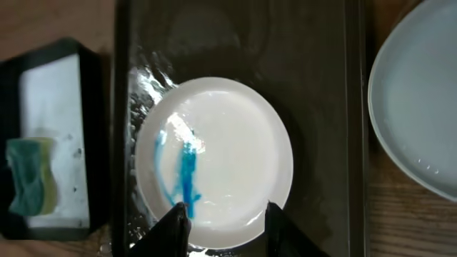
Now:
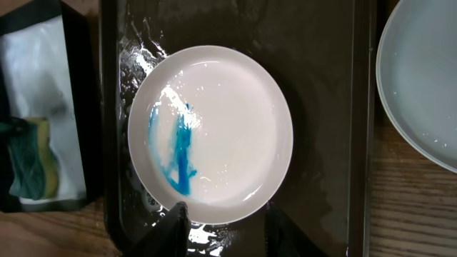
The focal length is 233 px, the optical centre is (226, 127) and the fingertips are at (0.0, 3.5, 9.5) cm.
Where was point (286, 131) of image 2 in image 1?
[287, 158]
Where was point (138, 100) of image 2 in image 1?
[146, 125]
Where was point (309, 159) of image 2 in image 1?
[309, 184]
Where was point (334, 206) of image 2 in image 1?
[334, 231]
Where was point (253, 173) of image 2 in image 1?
[255, 197]
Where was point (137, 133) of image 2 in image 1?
[144, 157]
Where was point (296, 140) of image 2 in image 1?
[296, 166]
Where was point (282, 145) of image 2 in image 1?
[283, 171]
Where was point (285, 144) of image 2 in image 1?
[286, 170]
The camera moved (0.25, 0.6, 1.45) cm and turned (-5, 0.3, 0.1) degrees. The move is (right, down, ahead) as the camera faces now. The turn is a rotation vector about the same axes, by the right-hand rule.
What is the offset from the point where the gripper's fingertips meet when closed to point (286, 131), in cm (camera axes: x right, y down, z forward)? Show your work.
In image 1: (287, 158)
Lens distortion: small
Corrected for the turn = (287, 158) rotated by (5, -0.3, -0.1) degrees = (285, 137)
Parallax in y = 137 - 131 = 6 px, too small to triangulate
Depth by eye ≈ 22.5 cm
Right of the camera = (x - centre x) × depth / focal length = (286 - 226) × 22.5 / 233 = 5.8 cm
Down from the camera = (y - centre y) × depth / focal length = (131 - 127) × 22.5 / 233 = 0.4 cm
From the fingertips = (right, down, depth) - fingertips = (5.8, 0.4, 22.5) - (0.0, 3.5, 9.5) = (5.8, -3.1, 13.0) cm
Would closing now pinch that exact spot? no
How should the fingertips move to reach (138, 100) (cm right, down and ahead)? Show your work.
In image 1: (146, 125)
Lens distortion: small
Corrected for the turn = (146, 125) rotated by (5, -0.3, -0.1) degrees = (144, 105)
Parallax in x = 144 - 138 = 6 px, too small to triangulate
Depth by eye ≈ 27.6 cm
Right of the camera = (x - centre x) × depth / focal length = (138 - 226) × 27.6 / 233 = -10.4 cm
Down from the camera = (y - centre y) × depth / focal length = (100 - 127) × 27.6 / 233 = -3.2 cm
From the fingertips = (right, down, depth) - fingertips = (-10.4, -3.2, 27.6) - (0.0, 3.5, 9.5) = (-10.4, -6.7, 18.1) cm
Would closing now pinch that exact spot? no
